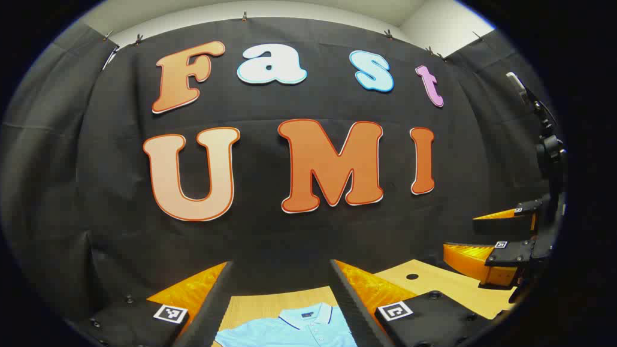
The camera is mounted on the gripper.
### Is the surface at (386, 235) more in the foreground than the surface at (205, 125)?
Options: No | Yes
No

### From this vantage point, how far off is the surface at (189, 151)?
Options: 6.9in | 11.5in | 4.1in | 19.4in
19.4in

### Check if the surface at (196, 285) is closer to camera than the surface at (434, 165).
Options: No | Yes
Yes

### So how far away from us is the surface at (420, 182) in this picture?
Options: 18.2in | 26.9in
26.9in

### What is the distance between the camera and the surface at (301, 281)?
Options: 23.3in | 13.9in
23.3in

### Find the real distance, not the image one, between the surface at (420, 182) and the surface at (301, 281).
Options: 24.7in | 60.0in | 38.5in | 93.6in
24.7in

